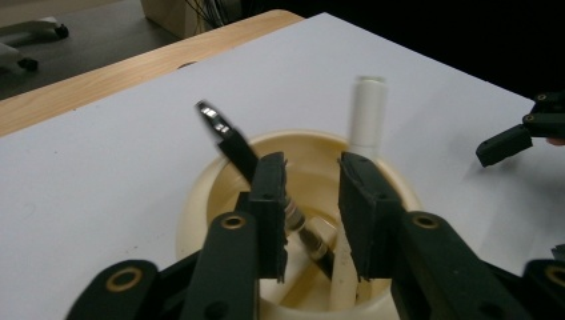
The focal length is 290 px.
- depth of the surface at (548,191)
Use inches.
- 10.1 in.
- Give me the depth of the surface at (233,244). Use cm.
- 6.1 cm.
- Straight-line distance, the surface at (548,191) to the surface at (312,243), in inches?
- 9.8 in.
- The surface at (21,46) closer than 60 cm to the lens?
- No.
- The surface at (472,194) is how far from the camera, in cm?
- 24.8 cm.
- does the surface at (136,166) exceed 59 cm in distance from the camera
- No.
